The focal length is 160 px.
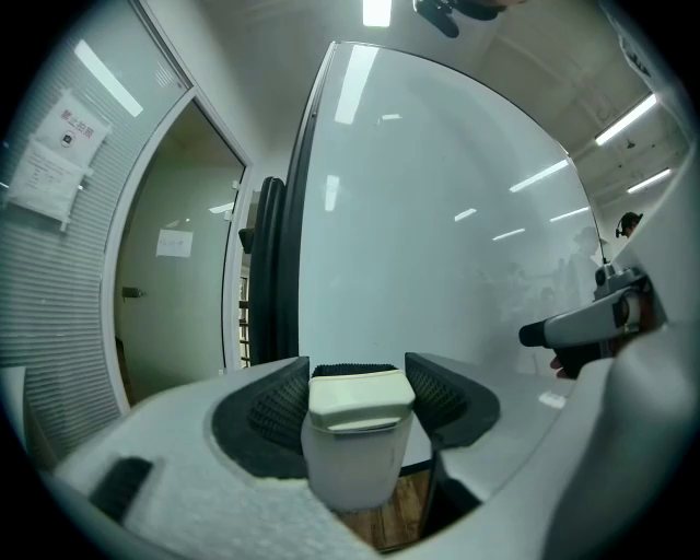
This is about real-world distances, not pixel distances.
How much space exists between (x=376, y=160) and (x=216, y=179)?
5.152ft

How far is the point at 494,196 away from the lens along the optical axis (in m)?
0.170

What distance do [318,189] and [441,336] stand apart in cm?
18.1

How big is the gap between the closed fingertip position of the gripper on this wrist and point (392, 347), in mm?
37

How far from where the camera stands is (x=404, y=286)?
0.142 m

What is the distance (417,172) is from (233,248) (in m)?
1.538

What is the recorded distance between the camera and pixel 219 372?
109.5 centimetres

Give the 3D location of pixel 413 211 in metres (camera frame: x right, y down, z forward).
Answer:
(0.061, -0.066, 0.151)

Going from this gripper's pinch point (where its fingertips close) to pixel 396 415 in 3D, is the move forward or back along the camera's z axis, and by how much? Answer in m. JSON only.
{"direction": "back", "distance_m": 0.048}

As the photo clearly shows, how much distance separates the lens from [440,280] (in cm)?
14.6

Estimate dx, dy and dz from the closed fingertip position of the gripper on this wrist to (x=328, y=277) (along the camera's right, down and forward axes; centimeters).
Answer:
(-2.8, -5.5, 2.6)

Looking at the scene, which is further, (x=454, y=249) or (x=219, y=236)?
(x=219, y=236)

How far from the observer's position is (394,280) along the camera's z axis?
0.141m

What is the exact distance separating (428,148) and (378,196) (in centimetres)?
11.0

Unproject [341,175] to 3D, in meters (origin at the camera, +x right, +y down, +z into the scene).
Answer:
(-0.011, -0.102, 0.147)

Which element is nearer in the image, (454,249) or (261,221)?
(261,221)

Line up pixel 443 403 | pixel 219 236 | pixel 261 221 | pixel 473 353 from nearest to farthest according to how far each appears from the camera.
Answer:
pixel 443 403, pixel 261 221, pixel 473 353, pixel 219 236

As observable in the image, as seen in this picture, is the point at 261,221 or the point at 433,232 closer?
the point at 261,221

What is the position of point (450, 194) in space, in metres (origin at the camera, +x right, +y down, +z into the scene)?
(0.110, -0.096, 0.159)

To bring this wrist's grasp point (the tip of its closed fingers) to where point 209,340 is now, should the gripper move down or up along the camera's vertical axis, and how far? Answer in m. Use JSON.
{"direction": "down", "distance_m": 0.448}

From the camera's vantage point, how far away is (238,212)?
1261 millimetres

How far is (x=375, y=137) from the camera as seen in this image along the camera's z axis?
0.158 meters

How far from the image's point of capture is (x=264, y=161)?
1.403 m

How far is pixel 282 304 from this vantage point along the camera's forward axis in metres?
0.125

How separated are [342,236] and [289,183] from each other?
7.4 centimetres

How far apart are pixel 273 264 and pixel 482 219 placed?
23.0 centimetres

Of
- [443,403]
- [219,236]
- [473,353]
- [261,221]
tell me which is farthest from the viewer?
[219,236]
